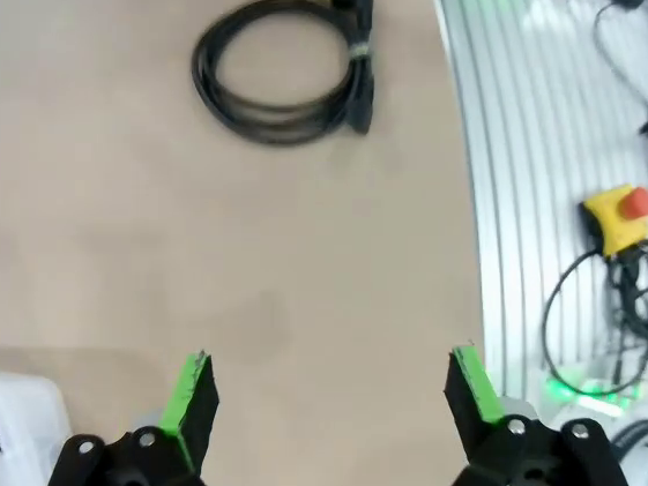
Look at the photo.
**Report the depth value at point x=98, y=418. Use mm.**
315

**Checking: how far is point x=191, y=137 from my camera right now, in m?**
0.338

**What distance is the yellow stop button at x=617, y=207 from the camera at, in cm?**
44.1

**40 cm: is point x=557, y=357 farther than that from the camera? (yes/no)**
yes

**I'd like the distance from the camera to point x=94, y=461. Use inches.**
3.2

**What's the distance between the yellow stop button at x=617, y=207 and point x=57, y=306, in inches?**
24.9

